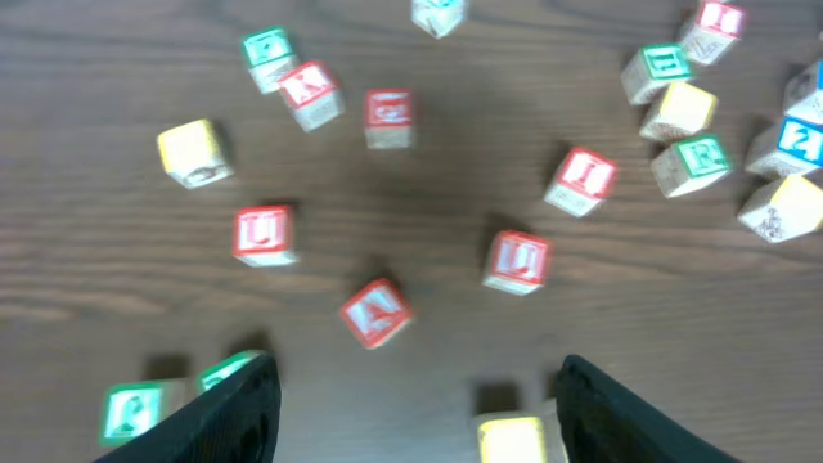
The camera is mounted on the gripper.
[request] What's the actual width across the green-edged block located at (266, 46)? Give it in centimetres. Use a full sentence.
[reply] The real-world width of the green-edged block located at (266, 46) is close to 3.3 cm.
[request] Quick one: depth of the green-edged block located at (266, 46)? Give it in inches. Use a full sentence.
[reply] The range from the camera to the green-edged block located at (266, 46) is 11.8 in.
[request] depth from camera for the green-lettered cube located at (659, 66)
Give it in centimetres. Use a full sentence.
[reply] The depth of the green-lettered cube located at (659, 66) is 29.6 cm.
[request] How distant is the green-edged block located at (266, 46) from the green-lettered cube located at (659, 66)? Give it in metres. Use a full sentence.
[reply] The distance separating the green-lettered cube located at (659, 66) and the green-edged block located at (266, 46) is roughly 0.282 m.
